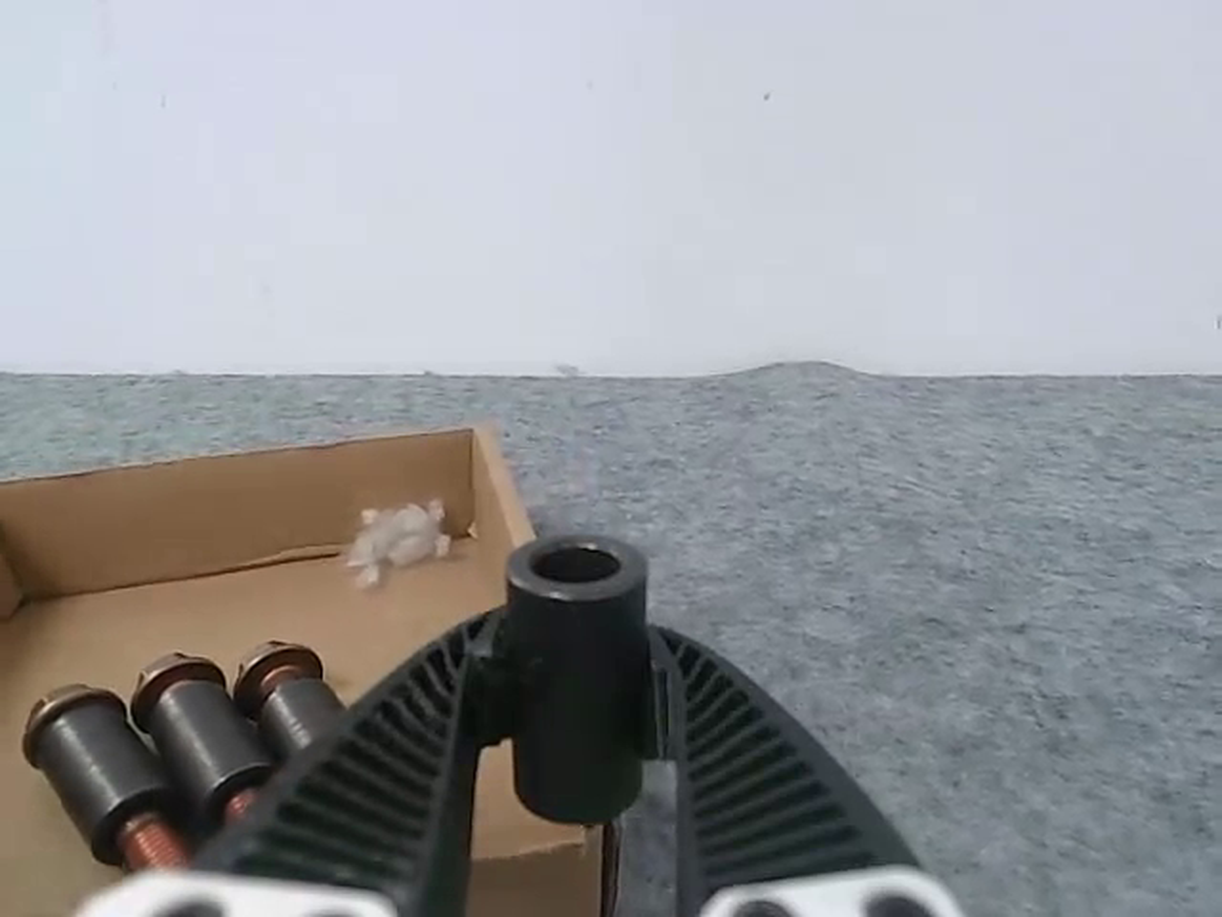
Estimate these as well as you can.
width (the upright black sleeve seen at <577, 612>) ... 18 millimeters
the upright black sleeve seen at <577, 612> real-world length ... 40 millimeters
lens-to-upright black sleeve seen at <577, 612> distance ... 109 millimeters
